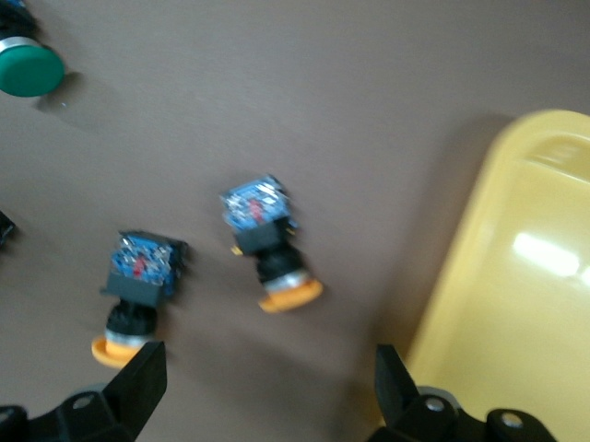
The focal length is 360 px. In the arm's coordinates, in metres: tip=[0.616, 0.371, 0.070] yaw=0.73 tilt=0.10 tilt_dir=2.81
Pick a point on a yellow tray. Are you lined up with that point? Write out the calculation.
Yellow tray: at (502, 341)
Where the gripper would land: (285, 309)
Offset right in the picture ≈ 0.141 m
Offset up in the picture ≈ -0.021 m
Picture right, in the arm's axes = (cos(yaw), sin(yaw)) = (cos(0.73), sin(0.73)) = (0.745, 0.667)
Picture up, in the arm's axes = (-sin(yaw), cos(yaw)) = (-0.667, 0.745)
Move = offset right × picture right + offset up × picture up = 0.141 × (0.745, 0.667) + (-0.021) × (-0.667, 0.745) = (0.119, 0.078) m
Goal = tip + move = (0.616, 0.371) + (0.119, 0.078) = (0.735, 0.449) m
Distance to move = √(0.119² + 0.078²) = 0.142 m
Lined up (within 0.02 m)? 0.142 ≥ 0.02, so no
